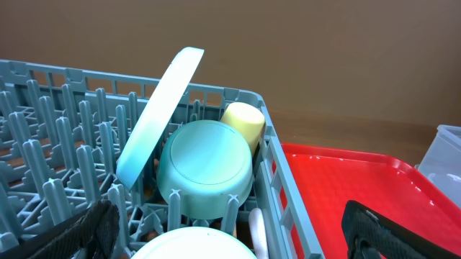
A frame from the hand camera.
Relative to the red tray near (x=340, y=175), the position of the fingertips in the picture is lower.
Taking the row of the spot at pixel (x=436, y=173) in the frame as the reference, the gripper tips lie below it.
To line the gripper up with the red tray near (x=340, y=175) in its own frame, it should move 193 millimeters to the right and 182 millimeters down.
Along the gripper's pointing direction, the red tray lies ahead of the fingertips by 263 millimeters.
